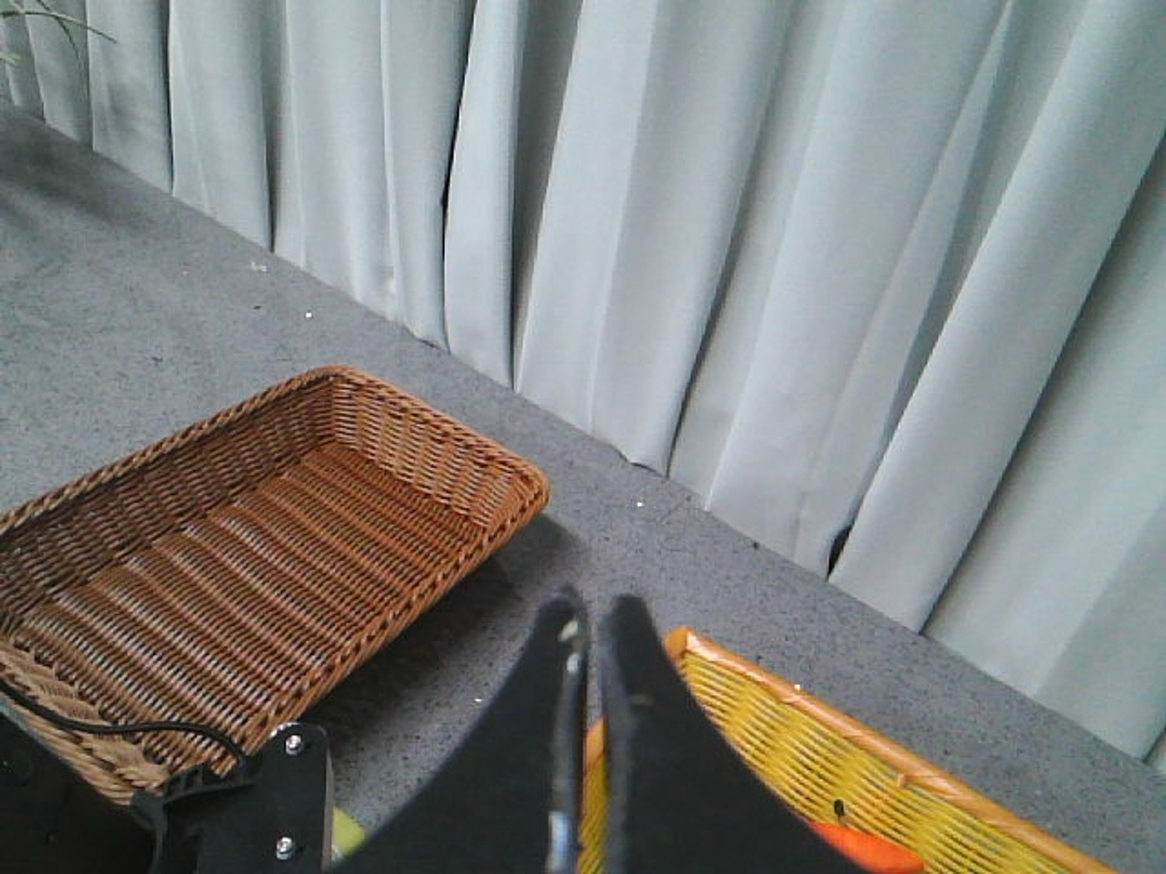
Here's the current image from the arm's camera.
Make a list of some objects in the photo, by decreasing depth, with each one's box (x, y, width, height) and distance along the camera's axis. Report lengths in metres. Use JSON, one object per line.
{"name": "brown wicker basket", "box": [0, 368, 548, 435], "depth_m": 0.611}
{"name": "white curtain", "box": [5, 0, 1161, 767], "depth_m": 0.573}
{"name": "yellow crate", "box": [579, 628, 536, 246], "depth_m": 0.524}

